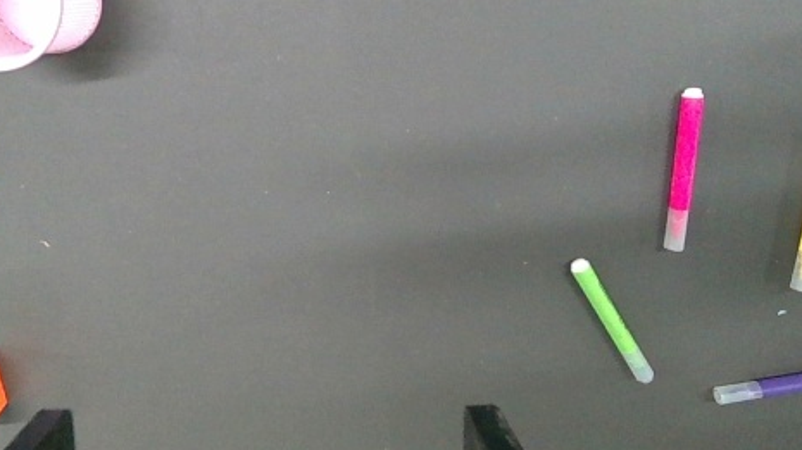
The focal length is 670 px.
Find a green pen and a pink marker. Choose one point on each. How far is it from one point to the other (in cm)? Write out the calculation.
Green pen: pixel (582, 269), depth ~ 55.6 cm
Pink marker: pixel (690, 118), depth ~ 51.7 cm
Gap across the image ~ 14.1 cm
Depth gap = 55.6 - 51.7 = 3.9 cm
Distance = sqrt(gap across the image**2 + depth gap**2) = sqrt(14.1**2 + 3.9**2) = 14.6 cm
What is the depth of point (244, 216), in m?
0.549
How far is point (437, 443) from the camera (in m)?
0.614
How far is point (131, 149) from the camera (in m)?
0.532
